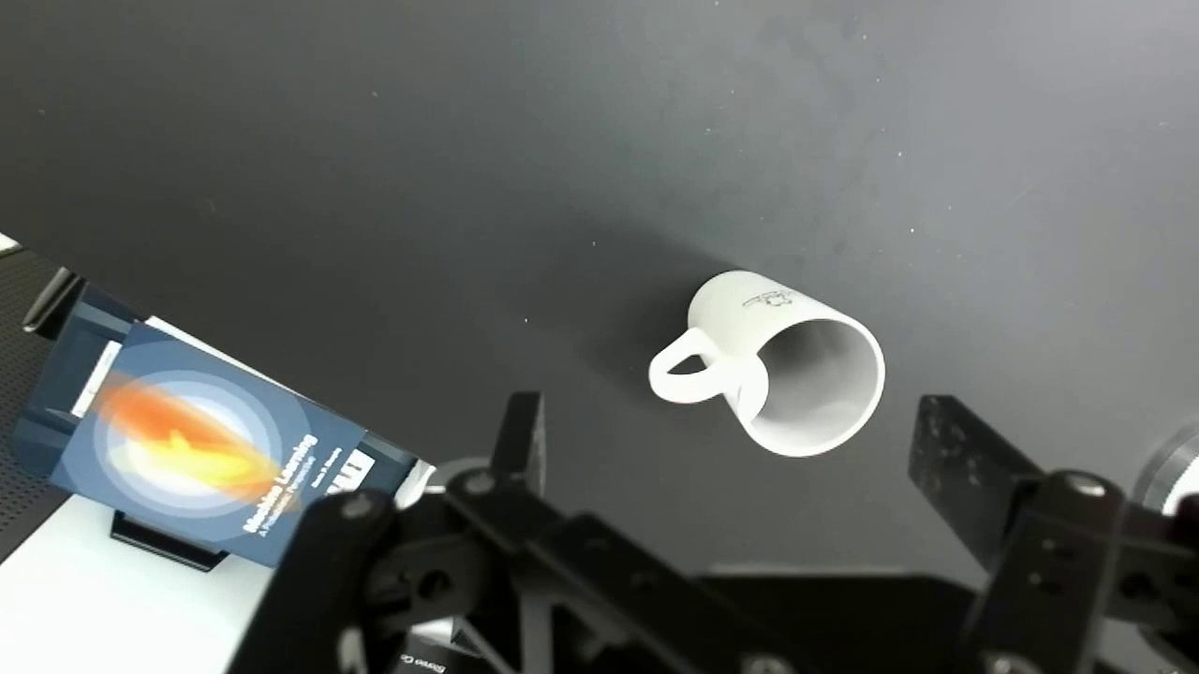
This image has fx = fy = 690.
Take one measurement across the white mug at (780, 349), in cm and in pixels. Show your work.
Actual span ≈ 8.1 cm
Edges: (743, 427), (807, 296)
Span in pixels = √((807 − 743)² + (427 − 296)²) = 146 px
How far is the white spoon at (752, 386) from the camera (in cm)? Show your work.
Actual span ≈ 3.5 cm
Edges: (746, 422), (758, 358)
Span in pixels = √((758 − 746)² + (422 − 358)²) = 65 px
Distance = focal length × actual span / span in pixels = 690 × 3.5 / 65 = 37.2 cm
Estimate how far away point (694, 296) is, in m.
0.48
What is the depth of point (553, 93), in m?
0.42
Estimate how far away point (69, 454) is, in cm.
68.1
